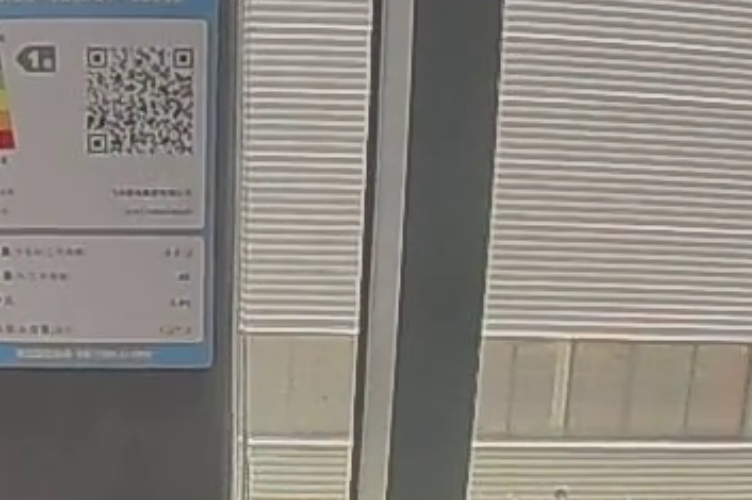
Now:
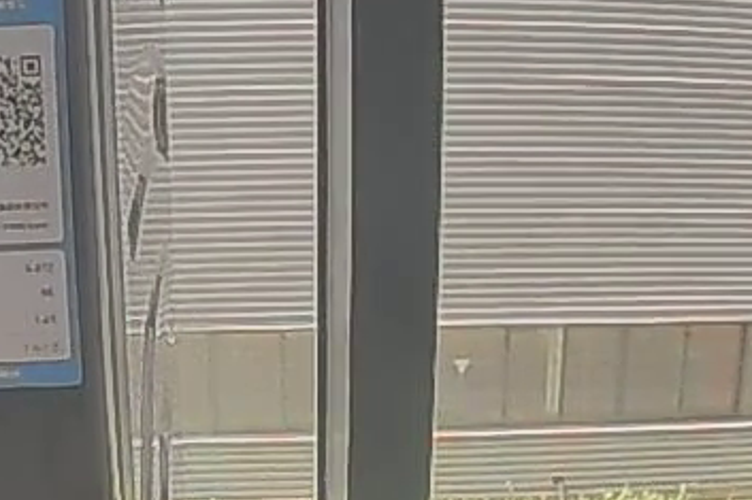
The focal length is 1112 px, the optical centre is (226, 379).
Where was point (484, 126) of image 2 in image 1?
[531, 138]
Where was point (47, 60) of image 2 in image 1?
[200, 54]
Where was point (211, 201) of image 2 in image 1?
[261, 200]
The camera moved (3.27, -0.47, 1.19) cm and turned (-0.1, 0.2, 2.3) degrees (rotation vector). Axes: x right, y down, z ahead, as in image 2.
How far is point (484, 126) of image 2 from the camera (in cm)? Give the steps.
In image 1: (531, 138)
Lens distortion: too large to triangulate
Estimated depth ≈ 93.8 cm
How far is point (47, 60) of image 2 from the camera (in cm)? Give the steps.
In image 1: (200, 54)
Lens distortion: too large to triangulate
Estimated depth ≈ 26.4 cm
